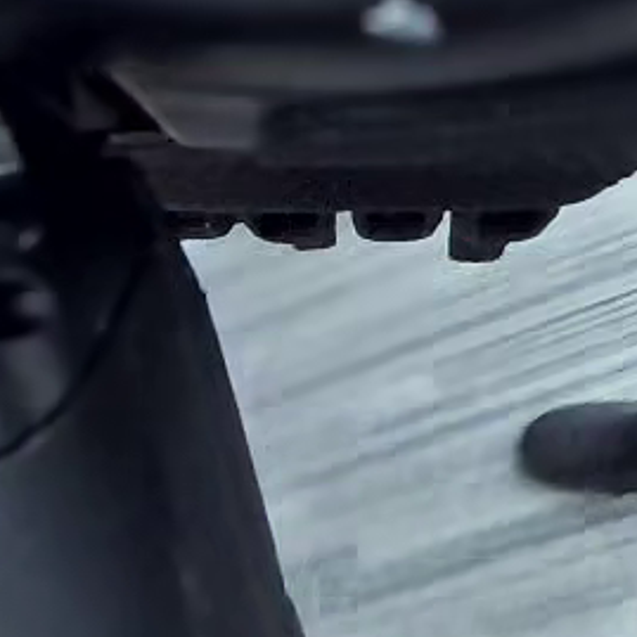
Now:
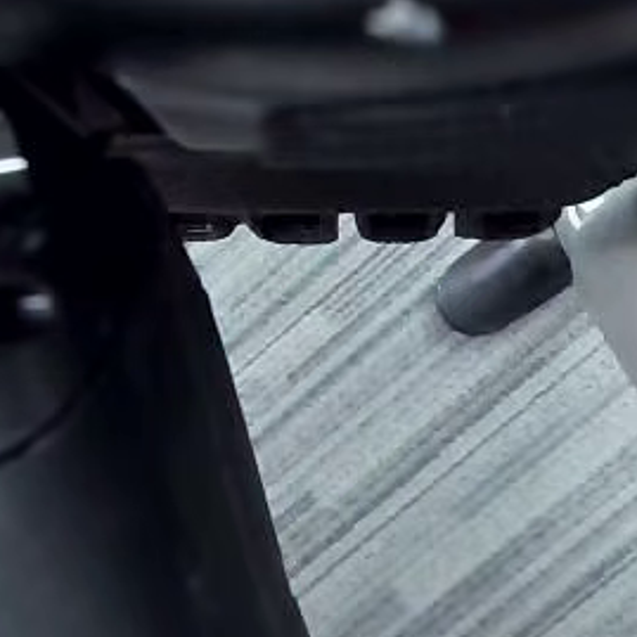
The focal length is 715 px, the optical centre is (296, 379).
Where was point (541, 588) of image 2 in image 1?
out of view
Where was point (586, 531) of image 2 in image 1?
out of view
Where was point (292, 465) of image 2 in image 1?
[350, 521]
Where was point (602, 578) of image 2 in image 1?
out of view
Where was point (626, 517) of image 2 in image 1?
out of view
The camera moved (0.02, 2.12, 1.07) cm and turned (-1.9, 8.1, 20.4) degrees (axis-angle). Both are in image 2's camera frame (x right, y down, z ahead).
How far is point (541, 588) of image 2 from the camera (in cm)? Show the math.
Match in image 1: out of view, so can't triangulate
Depth by eye ~ 57.4 cm
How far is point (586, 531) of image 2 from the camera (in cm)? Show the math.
Match in image 1: out of view, so can't triangulate
Depth by eye ~ 56.8 cm
